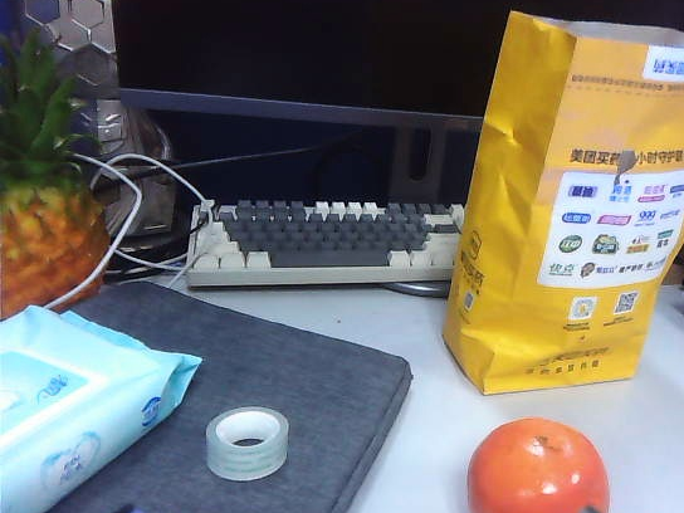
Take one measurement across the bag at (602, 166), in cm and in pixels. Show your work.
Actual size ≈ 28.6 cm
Edges: (549, 386), (636, 27)
Apparent size = √((636 - 549)² + (386 - 27)²) = 369 px
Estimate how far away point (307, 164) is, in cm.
67.9
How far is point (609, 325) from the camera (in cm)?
44.8
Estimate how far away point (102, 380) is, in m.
0.328
